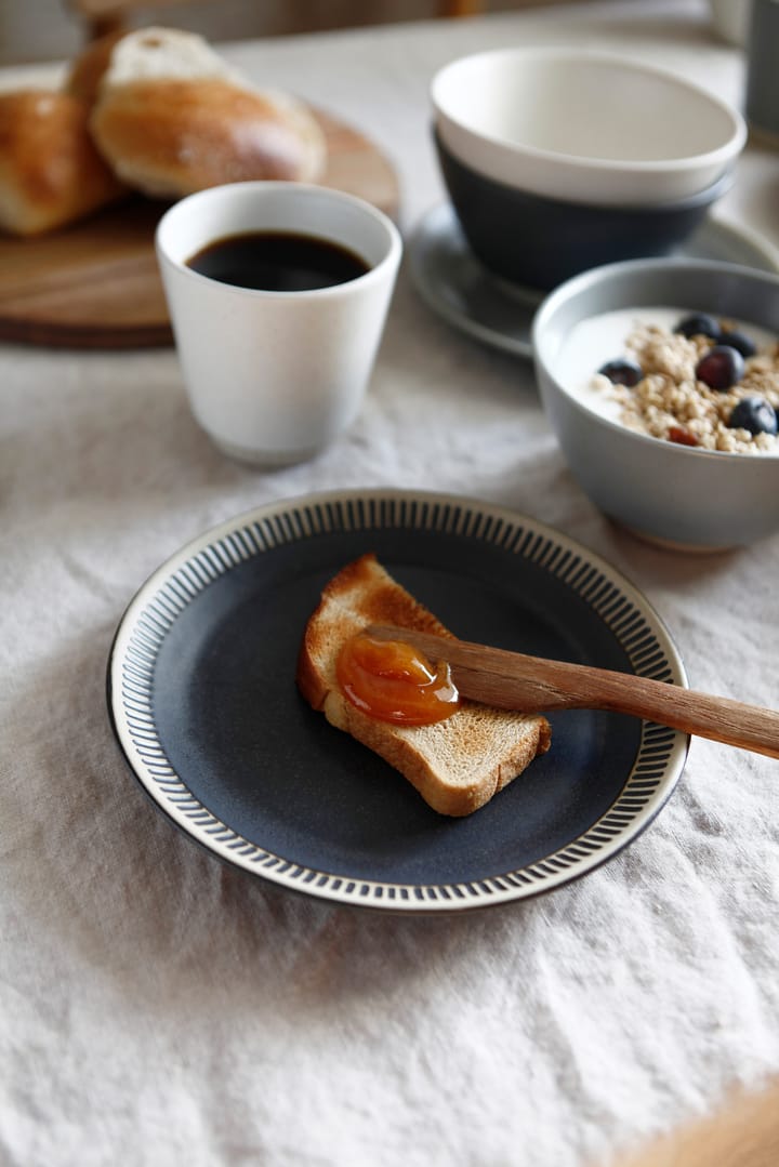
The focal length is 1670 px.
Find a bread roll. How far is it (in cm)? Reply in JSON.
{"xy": [195, 119], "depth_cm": 75.2}
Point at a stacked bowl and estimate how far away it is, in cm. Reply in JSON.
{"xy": [576, 158], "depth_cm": 70.6}
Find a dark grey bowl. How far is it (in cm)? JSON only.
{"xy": [562, 226], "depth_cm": 71.4}
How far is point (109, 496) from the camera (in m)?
0.67
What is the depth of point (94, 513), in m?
0.67
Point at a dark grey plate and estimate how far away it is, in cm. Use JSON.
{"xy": [328, 781], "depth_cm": 55.0}
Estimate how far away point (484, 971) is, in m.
0.52
